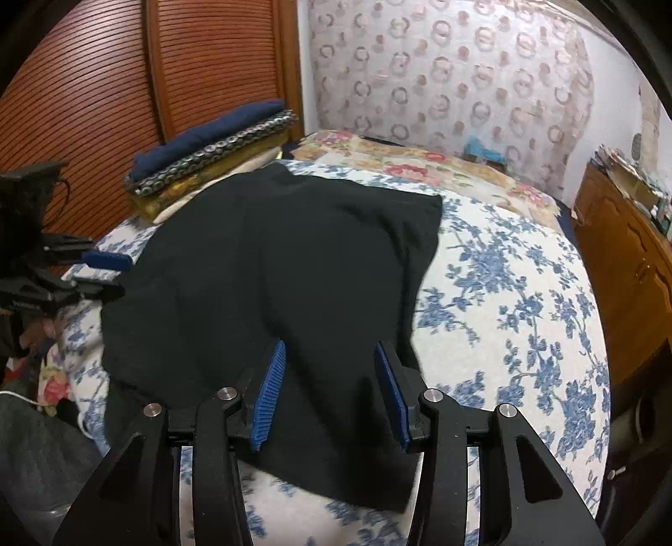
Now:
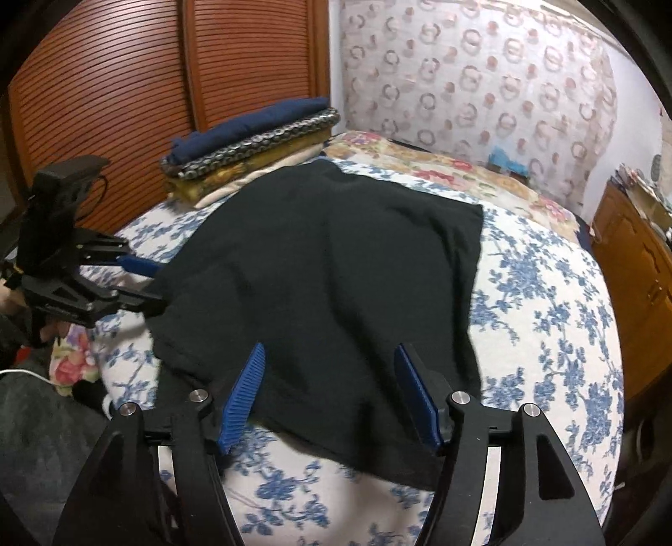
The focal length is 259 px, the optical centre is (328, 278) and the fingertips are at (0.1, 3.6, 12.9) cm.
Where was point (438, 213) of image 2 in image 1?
[389, 208]
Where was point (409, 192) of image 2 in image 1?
[361, 189]
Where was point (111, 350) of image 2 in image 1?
[78, 368]
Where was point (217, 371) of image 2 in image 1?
[156, 385]
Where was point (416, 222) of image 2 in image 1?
[363, 220]
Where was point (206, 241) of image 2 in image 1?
[152, 257]
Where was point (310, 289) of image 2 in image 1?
[242, 300]
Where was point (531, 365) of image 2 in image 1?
[494, 367]
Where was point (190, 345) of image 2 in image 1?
[135, 358]
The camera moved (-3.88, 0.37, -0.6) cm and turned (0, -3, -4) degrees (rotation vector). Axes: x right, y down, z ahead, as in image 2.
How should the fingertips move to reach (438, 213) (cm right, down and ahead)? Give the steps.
Same point in image 1: (389, 208)
Lens distortion: too large to triangulate
Depth by eye ≈ 26.1 cm
Right of the camera ≈ 12.1 cm
Down from the camera ≈ -7.1 cm
Offset = (right, down, depth) - fingertips = (12.1, -7.1, 26.1) - (0.1, 3.6, 12.9) = (12.0, -10.7, 13.2) cm
Between the fingers? no
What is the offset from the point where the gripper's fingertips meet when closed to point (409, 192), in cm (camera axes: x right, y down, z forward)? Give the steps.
Same point in image 1: (361, 189)
Lens distortion: too large to triangulate
Depth by eye ≈ 31.0 cm
Right of the camera ≈ 10.4 cm
Down from the camera ≈ -11.0 cm
Offset = (right, down, depth) - fingertips = (10.4, -11.0, 31.0) - (0.1, 3.6, 12.9) = (10.3, -14.6, 18.1) cm
Between the fingers? no
